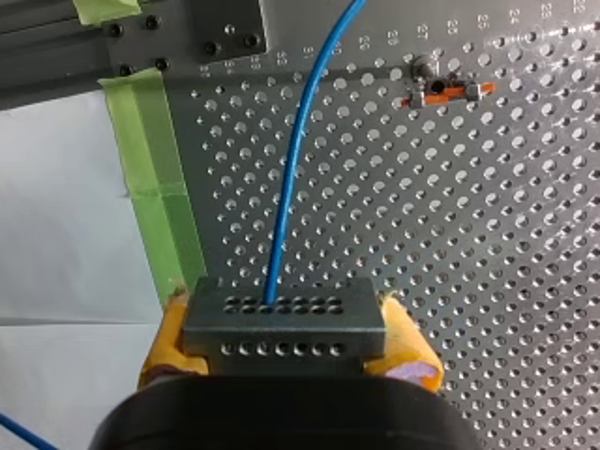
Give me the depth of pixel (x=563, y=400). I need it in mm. Depth: 476 millimetres.
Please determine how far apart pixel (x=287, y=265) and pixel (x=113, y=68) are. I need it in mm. Best guess: 208 millimetres.
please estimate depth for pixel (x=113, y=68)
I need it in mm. About 437 millimetres.
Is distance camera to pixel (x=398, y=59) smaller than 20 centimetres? No
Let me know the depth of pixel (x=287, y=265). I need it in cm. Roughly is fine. 47 centimetres from the camera.
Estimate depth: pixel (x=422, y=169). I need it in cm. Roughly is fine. The camera is 43 centimetres from pixel (x=422, y=169).
